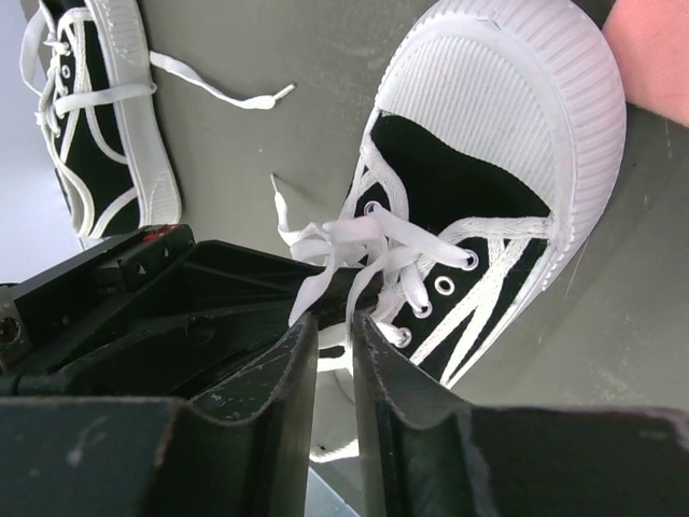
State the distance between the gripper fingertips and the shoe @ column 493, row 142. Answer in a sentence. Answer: The shoe @ column 493, row 142 lies roughly 8.1 centimeters from the fingertips.
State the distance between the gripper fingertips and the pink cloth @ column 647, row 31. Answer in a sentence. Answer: The pink cloth @ column 647, row 31 lies roughly 13.0 centimeters from the fingertips.
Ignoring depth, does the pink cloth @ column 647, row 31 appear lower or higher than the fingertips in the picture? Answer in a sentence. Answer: In the picture, the pink cloth @ column 647, row 31 appears higher than the fingertips.
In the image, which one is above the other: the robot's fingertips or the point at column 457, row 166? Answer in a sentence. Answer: In the image, the point at column 457, row 166 is above the robot's fingertips.
